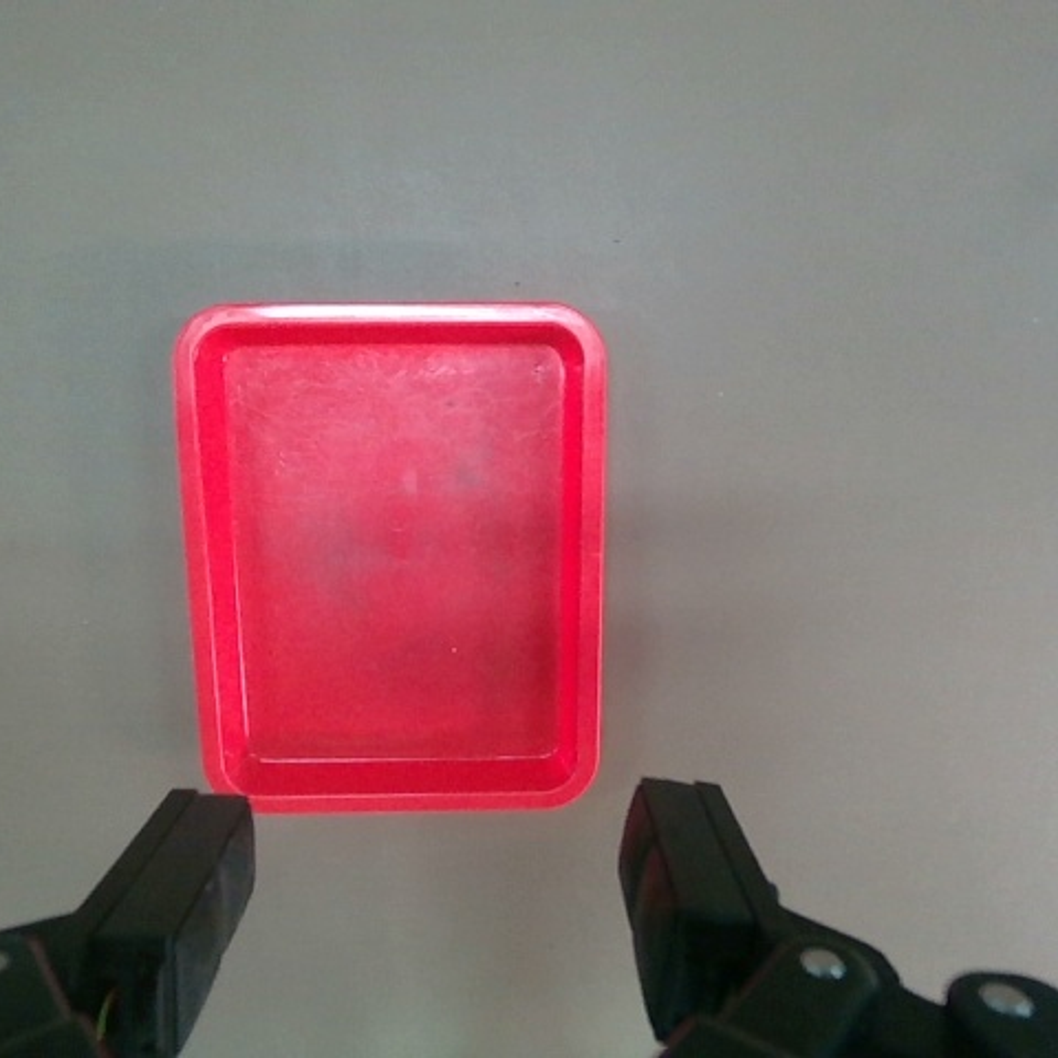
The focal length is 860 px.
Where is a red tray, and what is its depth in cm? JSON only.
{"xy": [393, 463], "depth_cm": 55.8}
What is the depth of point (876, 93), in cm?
52.2
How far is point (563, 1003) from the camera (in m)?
0.640
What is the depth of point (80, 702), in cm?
58.5
